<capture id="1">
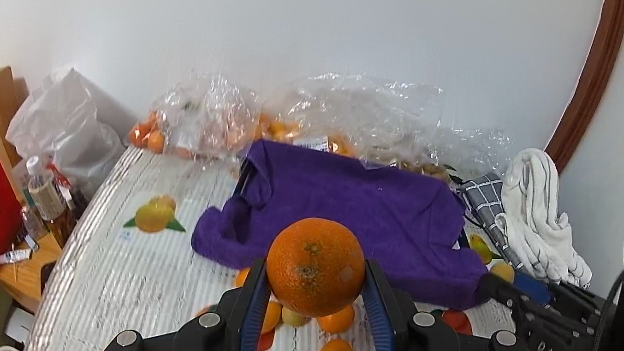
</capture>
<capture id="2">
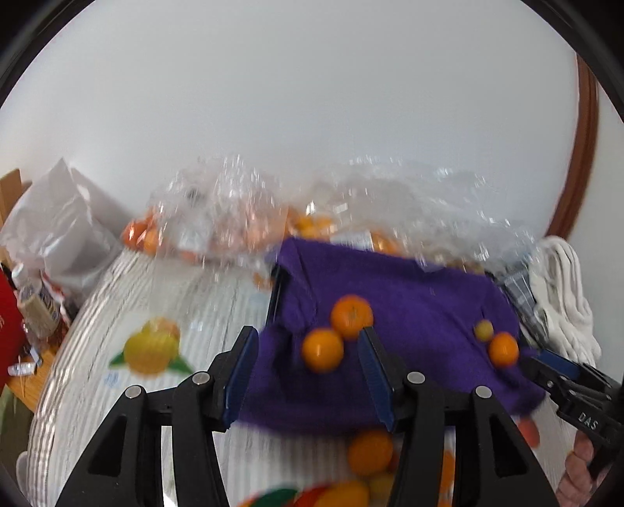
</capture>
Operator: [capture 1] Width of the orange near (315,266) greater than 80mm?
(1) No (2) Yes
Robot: (1) No
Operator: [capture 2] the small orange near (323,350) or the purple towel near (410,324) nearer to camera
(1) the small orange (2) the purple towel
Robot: (1) the small orange
